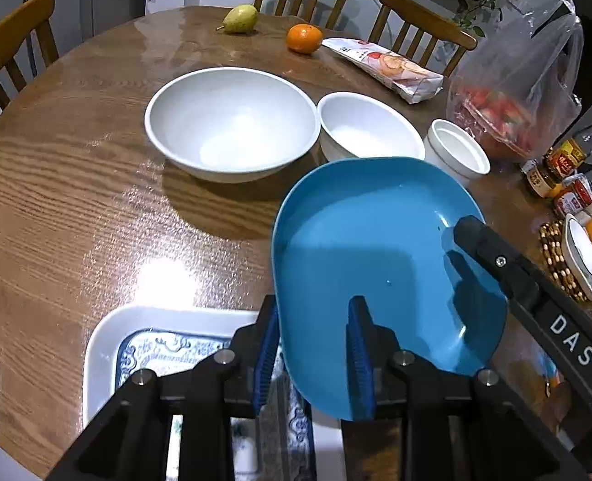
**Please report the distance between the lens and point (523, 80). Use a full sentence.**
The distance between the camera and point (523, 80) comes out to 24.5 centimetres.

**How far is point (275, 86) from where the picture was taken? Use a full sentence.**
In camera coordinates, point (275, 86) has a depth of 23.5 centimetres.

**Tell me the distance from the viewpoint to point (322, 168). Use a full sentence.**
Point (322, 168) lies at roughly 13.8 centimetres from the camera.

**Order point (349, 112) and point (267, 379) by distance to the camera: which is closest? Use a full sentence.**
Comparing how far point (349, 112) and point (267, 379) are from the camera, the nearer is point (267, 379).

